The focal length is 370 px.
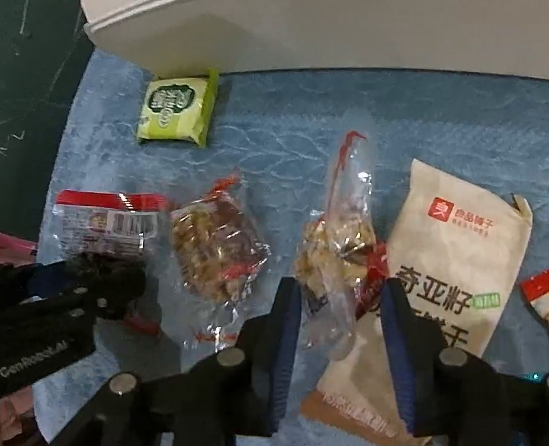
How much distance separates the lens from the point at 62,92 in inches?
20.23

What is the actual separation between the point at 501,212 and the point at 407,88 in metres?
0.08

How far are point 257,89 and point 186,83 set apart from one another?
1.87 inches

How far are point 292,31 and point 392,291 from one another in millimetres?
121

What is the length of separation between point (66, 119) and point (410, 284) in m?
0.61

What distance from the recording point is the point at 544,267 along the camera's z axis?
0.12 m

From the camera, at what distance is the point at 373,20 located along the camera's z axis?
0.416 feet

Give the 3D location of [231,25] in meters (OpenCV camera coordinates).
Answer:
(-0.023, -0.092, 0.152)

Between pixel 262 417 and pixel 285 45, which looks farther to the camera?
pixel 285 45

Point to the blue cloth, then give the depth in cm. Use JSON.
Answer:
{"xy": [516, 117], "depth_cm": 13.8}

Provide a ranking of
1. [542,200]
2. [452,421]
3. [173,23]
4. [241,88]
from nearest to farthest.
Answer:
[452,421]
[542,200]
[173,23]
[241,88]

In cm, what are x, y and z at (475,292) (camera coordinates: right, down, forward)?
(8.0, 3.0, 12.9)

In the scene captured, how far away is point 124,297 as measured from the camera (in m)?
0.19

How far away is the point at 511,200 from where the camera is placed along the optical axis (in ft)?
0.45

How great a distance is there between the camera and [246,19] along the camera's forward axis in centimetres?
14.5

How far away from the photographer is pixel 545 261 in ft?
0.41

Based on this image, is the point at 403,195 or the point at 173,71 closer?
the point at 403,195

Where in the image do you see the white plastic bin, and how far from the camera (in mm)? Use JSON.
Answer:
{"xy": [398, 22], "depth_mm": 124}

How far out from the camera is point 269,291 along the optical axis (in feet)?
0.60

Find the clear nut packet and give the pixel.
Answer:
[339, 242]
